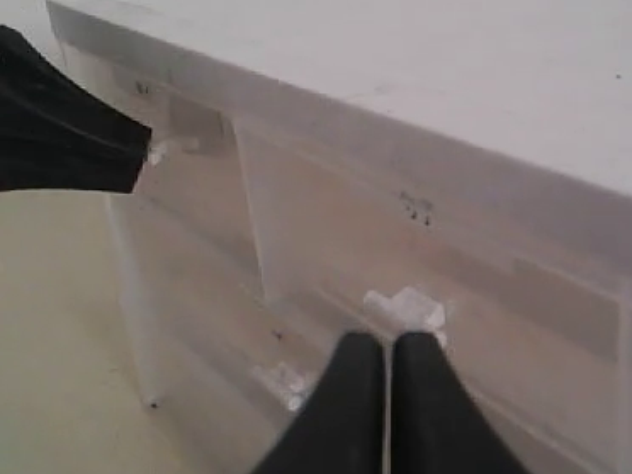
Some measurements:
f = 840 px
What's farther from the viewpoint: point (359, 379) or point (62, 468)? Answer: I think point (62, 468).
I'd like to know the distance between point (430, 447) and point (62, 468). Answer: The distance is about 40.2cm.
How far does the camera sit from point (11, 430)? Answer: Point (11, 430) sits about 48.5cm away.
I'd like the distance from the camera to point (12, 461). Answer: It's roughly 46.3cm from the lens.
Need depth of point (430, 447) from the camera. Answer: The depth is 8.6cm.
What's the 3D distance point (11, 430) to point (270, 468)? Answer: They're about 43.9cm apart.
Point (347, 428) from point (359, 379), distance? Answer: It's about 1.2cm.
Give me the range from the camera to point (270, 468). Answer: About 8.4cm from the camera.
